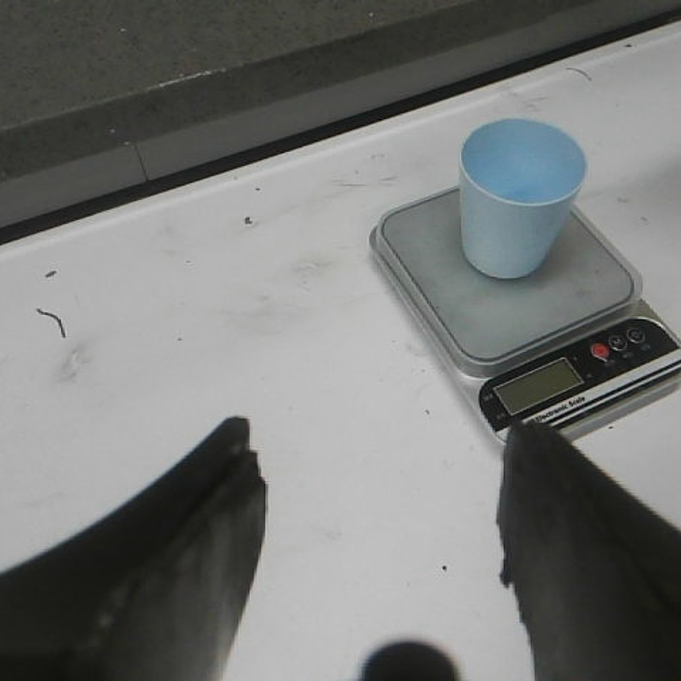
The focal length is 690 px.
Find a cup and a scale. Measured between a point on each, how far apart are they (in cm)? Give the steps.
Cup: at (522, 169), depth ≈ 44.2 cm
Scale: at (561, 346), depth ≈ 44.8 cm
Gap in the image plane ≈ 11.6 cm
Depth gap = 44.8 − 44.2 = 0.6 cm
Straight-line distance = √(gap in the image plane² + depth gap²) = √(11.6² + 0.6²) = 11.6 cm
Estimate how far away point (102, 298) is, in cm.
49.6
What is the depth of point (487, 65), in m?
0.64
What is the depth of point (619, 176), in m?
0.58
